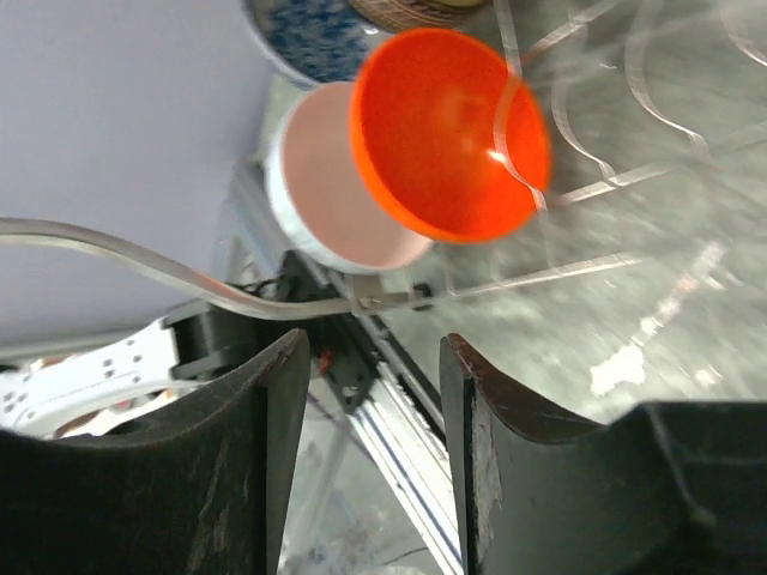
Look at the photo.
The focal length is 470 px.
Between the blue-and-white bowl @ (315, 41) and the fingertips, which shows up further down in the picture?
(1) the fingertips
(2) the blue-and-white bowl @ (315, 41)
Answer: 1
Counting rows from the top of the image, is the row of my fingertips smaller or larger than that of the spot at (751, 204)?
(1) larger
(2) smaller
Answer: 1
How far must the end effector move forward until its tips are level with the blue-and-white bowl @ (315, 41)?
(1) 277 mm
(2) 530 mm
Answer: 1
